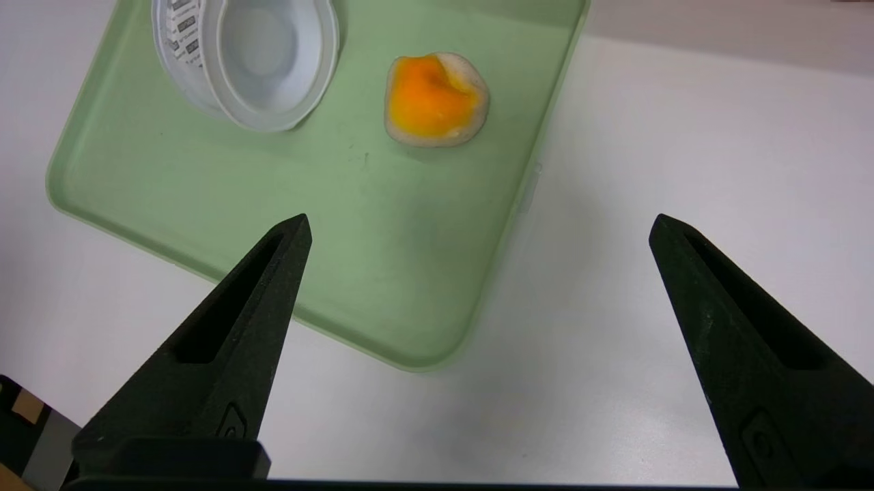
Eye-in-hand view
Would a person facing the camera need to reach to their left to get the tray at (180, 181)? No
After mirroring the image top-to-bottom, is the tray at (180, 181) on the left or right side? Left
